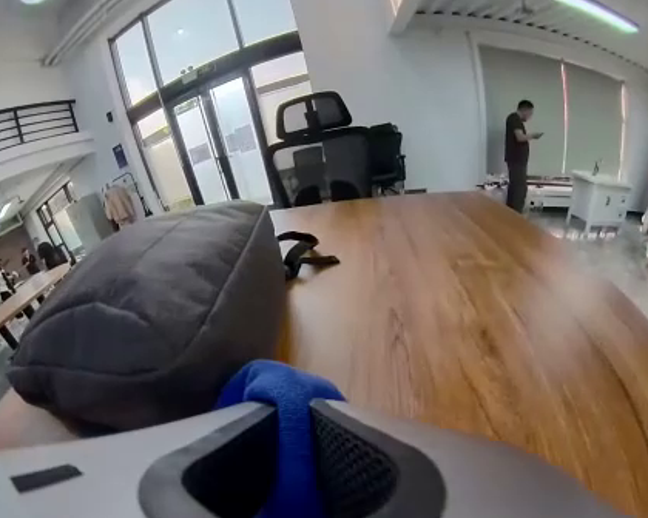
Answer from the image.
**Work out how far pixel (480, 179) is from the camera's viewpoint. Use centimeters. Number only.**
318.2

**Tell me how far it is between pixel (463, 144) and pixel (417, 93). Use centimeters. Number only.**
94.7

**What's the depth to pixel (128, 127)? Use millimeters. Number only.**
3402

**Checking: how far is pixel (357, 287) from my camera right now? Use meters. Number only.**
0.323

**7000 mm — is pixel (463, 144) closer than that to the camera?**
yes

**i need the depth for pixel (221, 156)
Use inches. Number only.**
148.7

